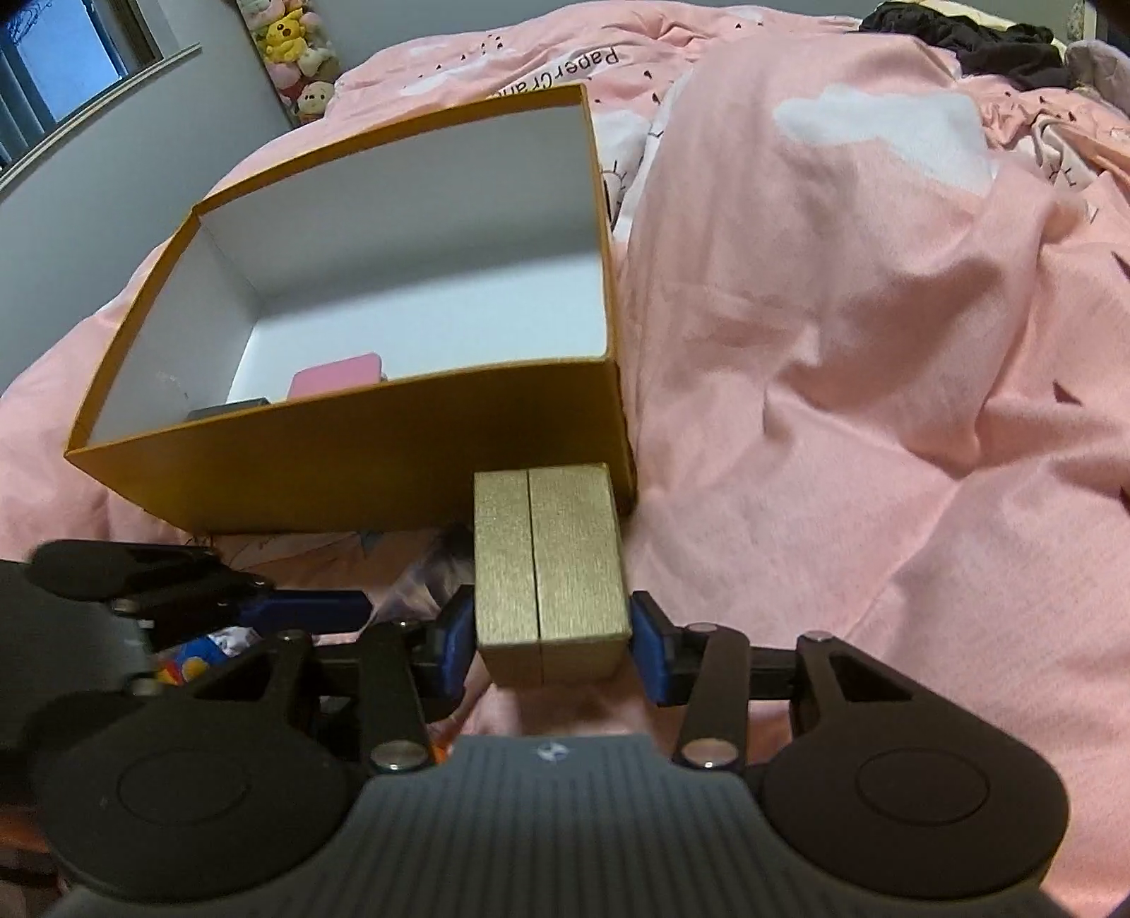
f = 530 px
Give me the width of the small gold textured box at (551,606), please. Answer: I'd estimate 3.7 centimeters.
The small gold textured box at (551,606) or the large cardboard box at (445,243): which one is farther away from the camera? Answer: The large cardboard box lies farther out.
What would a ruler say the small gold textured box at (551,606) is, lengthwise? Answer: Best guess, 6.2 centimeters.
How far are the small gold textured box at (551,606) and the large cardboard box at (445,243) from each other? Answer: The distance is about 30.5 centimeters.
